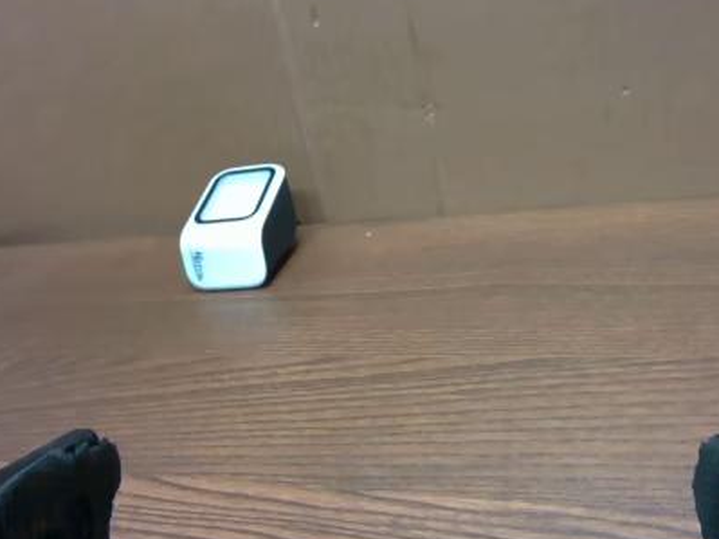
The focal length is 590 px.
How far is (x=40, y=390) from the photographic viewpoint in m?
0.51

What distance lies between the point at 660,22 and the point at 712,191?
0.566 ft

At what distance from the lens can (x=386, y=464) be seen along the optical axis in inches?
13.53

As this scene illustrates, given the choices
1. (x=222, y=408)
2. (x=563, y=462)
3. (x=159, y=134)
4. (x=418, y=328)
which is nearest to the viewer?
(x=563, y=462)

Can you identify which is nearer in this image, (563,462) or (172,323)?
(563,462)

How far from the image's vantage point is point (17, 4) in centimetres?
70.8

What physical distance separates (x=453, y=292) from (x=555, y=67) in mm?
240

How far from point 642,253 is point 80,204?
0.72 meters

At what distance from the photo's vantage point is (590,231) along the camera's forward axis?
53.3cm

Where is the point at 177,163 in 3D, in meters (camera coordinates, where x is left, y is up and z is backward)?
(0.222, 0.132, -0.741)

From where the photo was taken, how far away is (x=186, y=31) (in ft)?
2.12

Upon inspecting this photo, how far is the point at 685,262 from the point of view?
45.3 centimetres

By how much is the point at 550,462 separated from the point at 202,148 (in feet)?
1.83

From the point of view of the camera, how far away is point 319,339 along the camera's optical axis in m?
0.48

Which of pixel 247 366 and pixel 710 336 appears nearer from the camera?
pixel 710 336

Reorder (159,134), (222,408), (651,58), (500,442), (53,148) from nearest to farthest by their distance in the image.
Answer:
1. (500,442)
2. (222,408)
3. (651,58)
4. (159,134)
5. (53,148)

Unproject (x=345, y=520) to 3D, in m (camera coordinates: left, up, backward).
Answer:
(0.007, -0.133, -0.316)

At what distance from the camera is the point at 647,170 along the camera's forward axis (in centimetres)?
54.9

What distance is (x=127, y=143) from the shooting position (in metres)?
0.75

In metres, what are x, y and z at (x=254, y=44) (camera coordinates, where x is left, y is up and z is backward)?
(0.110, 0.240, -0.626)

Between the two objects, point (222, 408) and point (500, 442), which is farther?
point (222, 408)

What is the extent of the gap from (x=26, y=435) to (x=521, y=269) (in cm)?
40.6

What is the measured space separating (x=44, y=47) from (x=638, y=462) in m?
0.77
